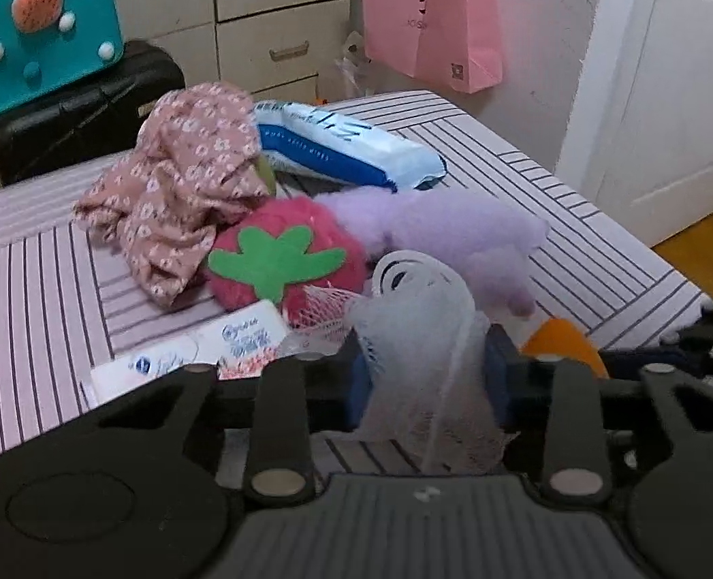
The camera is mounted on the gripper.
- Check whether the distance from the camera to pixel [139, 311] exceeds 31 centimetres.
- No
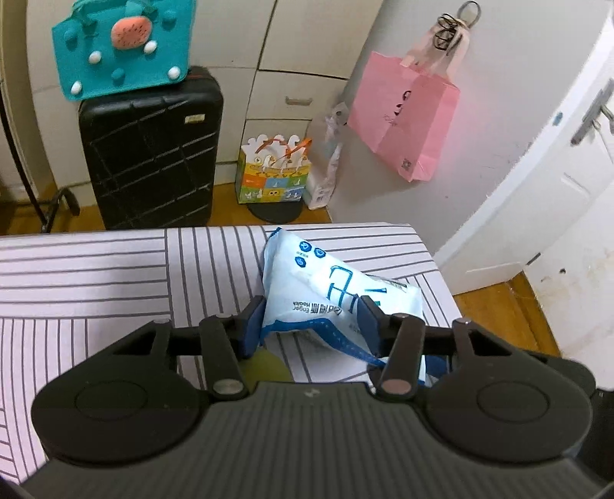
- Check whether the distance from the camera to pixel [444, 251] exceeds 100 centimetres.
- No
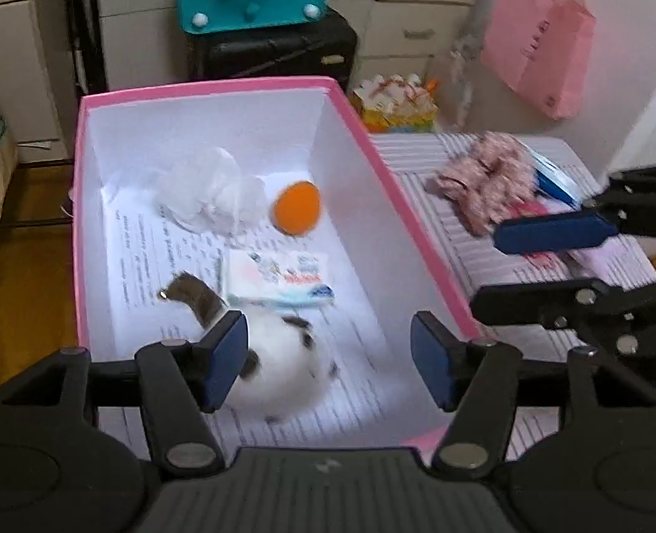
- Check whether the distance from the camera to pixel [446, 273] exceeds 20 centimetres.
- Yes
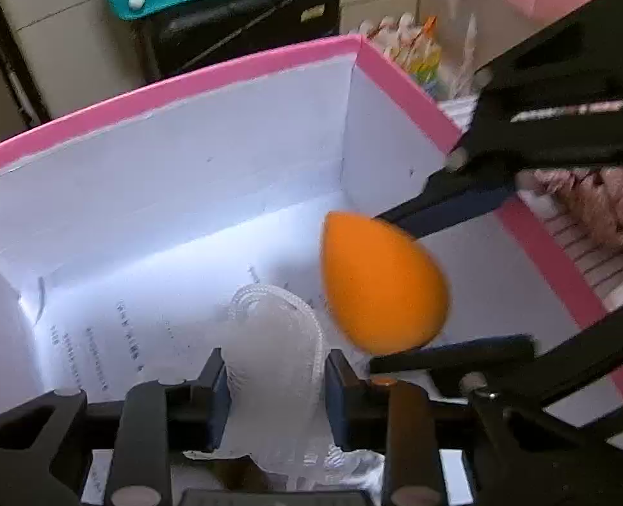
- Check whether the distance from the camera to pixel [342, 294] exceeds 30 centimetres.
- No
